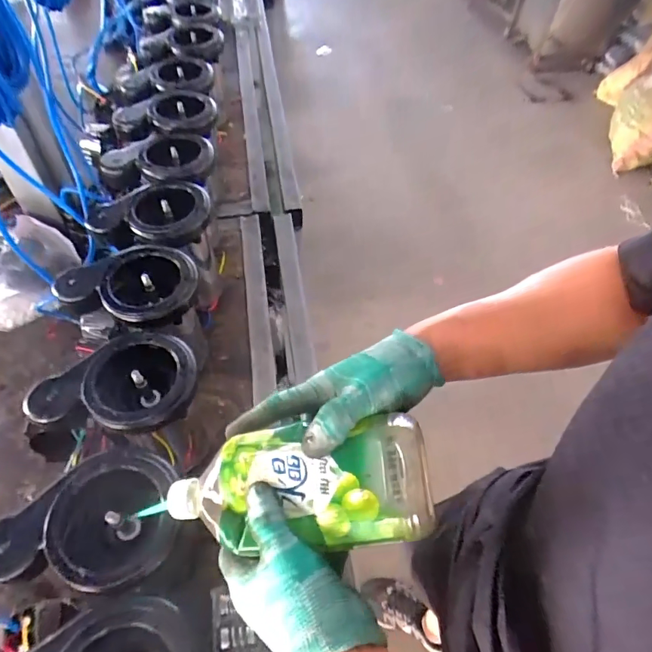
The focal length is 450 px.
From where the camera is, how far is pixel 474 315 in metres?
0.397

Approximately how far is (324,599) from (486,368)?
234 mm

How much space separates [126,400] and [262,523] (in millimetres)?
297

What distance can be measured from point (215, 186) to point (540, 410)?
27.97 inches

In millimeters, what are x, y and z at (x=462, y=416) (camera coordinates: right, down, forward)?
(236, 155, 775)

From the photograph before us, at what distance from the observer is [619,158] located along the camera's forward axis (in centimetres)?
210.6

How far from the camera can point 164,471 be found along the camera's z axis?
428 millimetres

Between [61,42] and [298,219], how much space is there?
133.3 cm

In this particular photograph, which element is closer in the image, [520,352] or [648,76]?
[520,352]

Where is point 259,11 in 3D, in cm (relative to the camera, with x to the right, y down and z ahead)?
(-20.0, -95.1, 136.1)

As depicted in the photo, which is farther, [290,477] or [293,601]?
[290,477]

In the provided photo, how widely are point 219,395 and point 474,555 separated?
0.406m

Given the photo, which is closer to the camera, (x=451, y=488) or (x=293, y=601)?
(x=293, y=601)

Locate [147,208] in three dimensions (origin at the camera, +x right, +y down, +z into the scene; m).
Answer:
(-0.253, -0.166, 0.638)

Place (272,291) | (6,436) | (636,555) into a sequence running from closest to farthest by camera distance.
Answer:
(636,555) < (6,436) < (272,291)

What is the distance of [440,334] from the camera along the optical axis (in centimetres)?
38.9

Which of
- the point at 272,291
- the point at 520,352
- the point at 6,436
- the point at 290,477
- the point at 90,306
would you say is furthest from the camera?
the point at 272,291

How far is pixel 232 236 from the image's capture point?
851mm

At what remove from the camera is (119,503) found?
17.80 inches

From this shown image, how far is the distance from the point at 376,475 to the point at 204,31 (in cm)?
98.7

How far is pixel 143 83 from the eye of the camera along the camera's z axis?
0.821m

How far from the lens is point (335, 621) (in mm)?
287

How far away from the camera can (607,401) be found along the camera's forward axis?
0.278 meters
